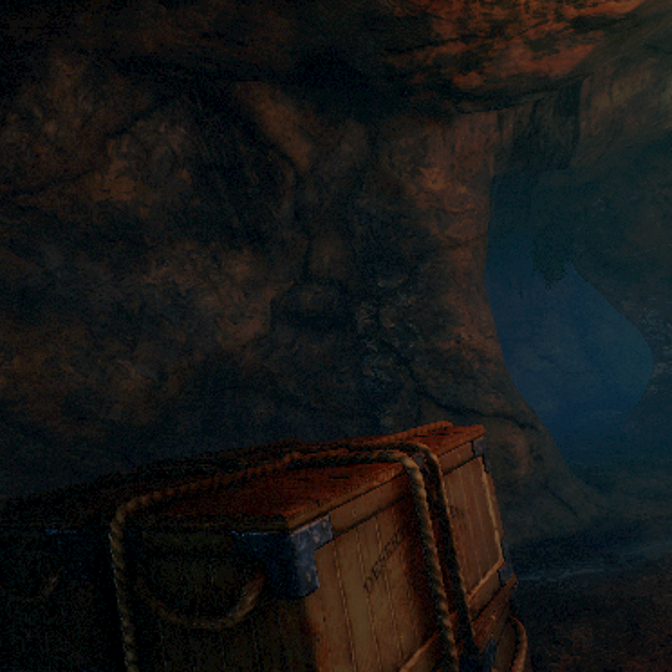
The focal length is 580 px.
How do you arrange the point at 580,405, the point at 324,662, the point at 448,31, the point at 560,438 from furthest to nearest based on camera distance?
the point at 580,405
the point at 560,438
the point at 448,31
the point at 324,662

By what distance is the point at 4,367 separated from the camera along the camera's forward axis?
4.77 metres

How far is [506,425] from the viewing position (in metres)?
6.98

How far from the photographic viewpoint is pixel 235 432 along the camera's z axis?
281 inches

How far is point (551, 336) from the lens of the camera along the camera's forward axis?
58.9 feet

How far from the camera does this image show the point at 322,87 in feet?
20.5

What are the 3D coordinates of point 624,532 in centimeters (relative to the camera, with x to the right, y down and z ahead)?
(305, 212, 693)

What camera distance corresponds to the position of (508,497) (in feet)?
22.9

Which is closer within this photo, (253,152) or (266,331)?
(253,152)

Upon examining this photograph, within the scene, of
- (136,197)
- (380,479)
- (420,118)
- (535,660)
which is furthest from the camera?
(420,118)

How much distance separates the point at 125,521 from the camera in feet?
7.34

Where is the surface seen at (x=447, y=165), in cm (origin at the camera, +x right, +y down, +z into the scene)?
(124, -201, 701)

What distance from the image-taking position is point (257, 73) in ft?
18.2

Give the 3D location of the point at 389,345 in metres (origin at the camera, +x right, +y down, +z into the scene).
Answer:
(0.61, 0.11, 7.37)

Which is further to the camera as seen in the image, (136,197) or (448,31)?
(136,197)

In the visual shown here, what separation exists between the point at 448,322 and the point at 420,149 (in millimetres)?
2024

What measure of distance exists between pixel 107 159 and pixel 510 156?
5.23 meters

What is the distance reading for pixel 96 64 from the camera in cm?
475

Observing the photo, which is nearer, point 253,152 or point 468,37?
point 468,37

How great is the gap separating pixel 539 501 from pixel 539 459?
461 mm

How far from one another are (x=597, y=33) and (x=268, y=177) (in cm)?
328

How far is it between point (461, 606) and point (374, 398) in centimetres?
467

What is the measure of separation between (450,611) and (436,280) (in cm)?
483
